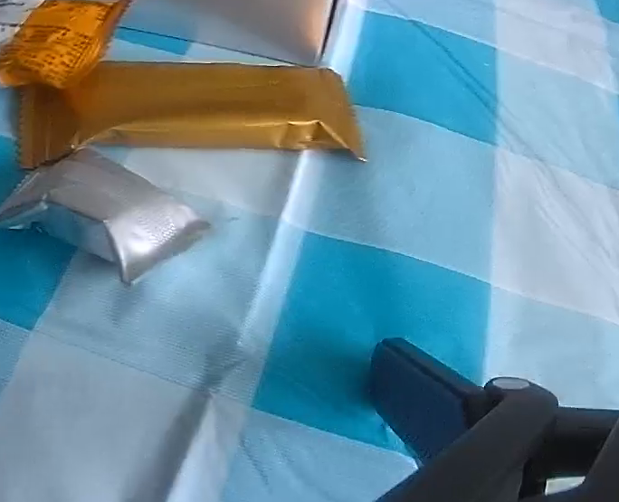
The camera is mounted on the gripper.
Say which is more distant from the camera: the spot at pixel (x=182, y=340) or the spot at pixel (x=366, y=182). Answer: the spot at pixel (x=366, y=182)
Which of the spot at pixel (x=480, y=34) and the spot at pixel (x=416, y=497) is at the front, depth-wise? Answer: the spot at pixel (x=416, y=497)
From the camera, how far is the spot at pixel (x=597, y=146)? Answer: 233 mm
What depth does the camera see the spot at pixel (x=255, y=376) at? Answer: 159 mm
